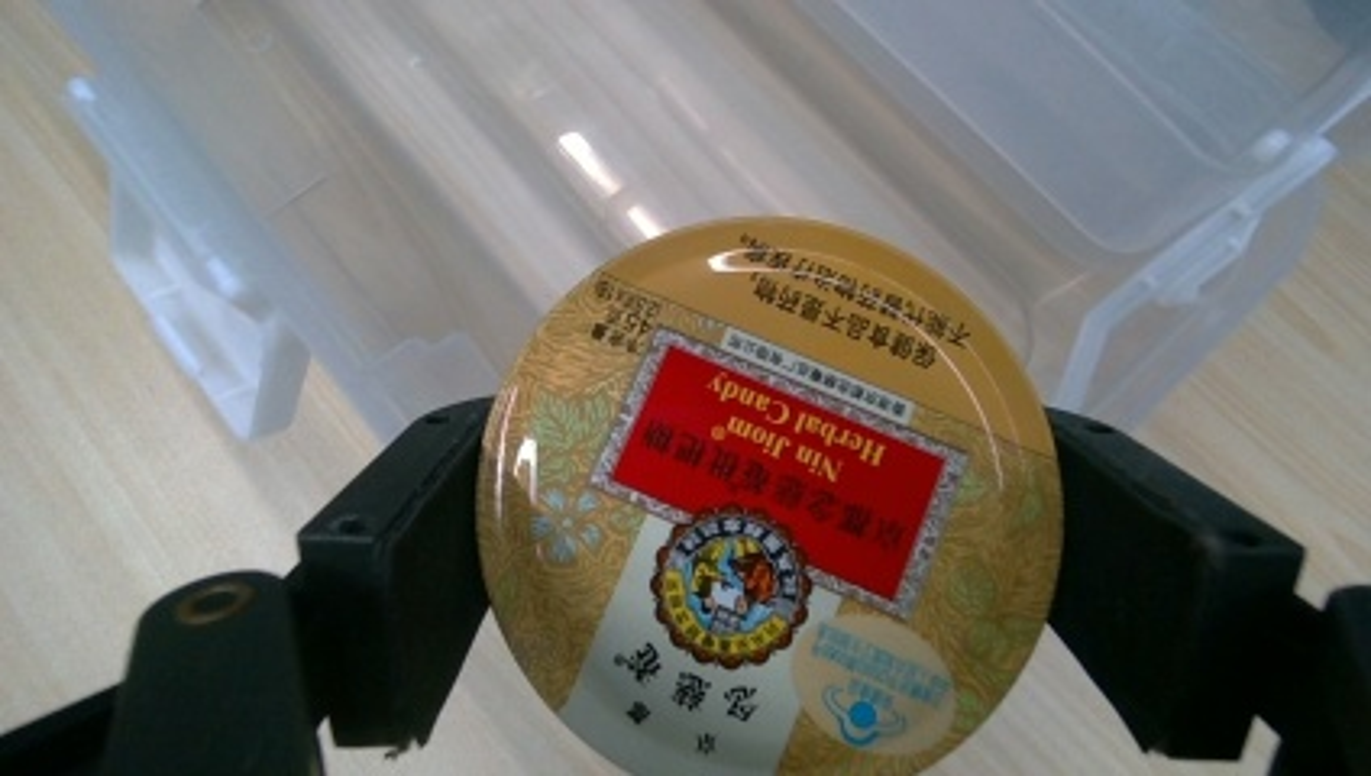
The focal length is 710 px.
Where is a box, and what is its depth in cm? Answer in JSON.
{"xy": [392, 163], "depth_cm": 25.3}
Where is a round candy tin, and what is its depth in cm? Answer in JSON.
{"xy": [767, 525], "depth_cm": 7.8}
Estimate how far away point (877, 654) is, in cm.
7.6
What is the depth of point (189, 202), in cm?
13.5
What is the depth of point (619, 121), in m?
0.26
